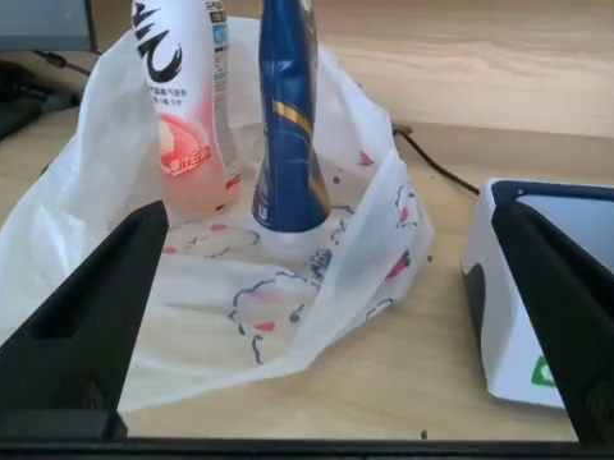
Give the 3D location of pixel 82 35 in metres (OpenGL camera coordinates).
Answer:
(-0.266, 0.232, -0.490)

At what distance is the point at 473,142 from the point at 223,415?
1.456ft

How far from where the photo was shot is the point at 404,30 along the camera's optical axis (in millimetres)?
516

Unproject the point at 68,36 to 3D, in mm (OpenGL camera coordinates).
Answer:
(-283, 230, -490)

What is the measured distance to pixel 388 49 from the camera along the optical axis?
53.3cm

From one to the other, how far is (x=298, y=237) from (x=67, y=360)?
0.863 ft

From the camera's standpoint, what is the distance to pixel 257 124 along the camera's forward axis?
16.81 inches

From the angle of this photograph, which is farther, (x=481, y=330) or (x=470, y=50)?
(x=470, y=50)

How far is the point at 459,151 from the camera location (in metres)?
0.49

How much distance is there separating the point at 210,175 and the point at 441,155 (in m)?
0.28

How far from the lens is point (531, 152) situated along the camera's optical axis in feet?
1.61

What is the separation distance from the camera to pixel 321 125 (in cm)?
38.6

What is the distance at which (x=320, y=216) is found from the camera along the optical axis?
0.29 metres

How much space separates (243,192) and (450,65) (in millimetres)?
326

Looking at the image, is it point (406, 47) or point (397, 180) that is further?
point (406, 47)

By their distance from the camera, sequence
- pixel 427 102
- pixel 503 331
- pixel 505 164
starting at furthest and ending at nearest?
pixel 427 102 → pixel 505 164 → pixel 503 331

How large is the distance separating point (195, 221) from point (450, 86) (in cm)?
38.1

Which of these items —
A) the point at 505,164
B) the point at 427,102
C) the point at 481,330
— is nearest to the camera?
the point at 481,330

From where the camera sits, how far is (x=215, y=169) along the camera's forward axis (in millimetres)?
345

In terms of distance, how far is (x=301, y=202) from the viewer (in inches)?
10.87

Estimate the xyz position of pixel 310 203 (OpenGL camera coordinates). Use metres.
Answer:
(0.002, 0.017, -0.281)

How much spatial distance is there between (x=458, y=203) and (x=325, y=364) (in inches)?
8.71
